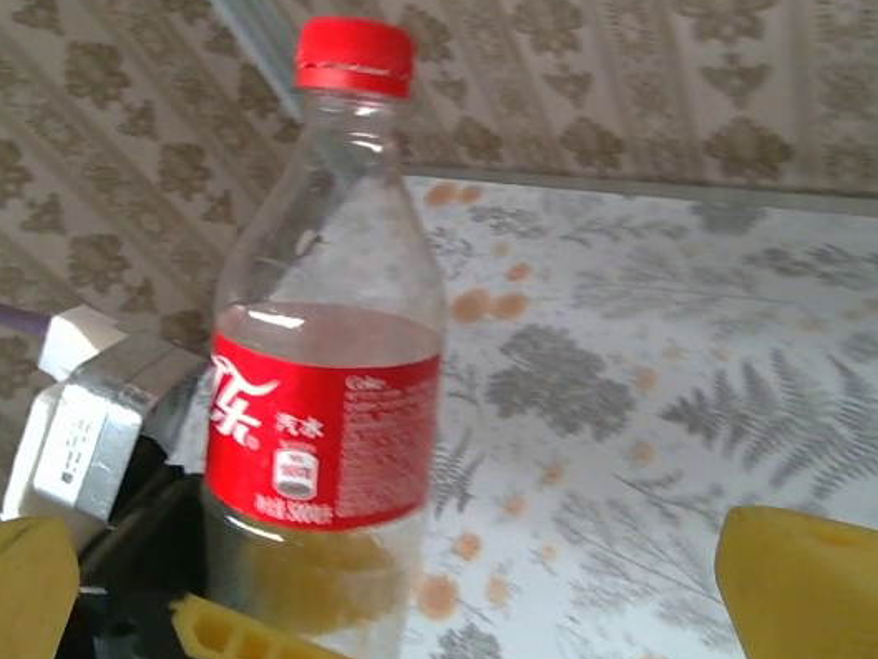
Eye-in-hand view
For reaching the red-labelled bottle, does the red label go up or down in the picture?
(a) up
(b) down
a

Is the width of the red label too great for fingers that open to 0.03 m?
(a) Yes
(b) No
a

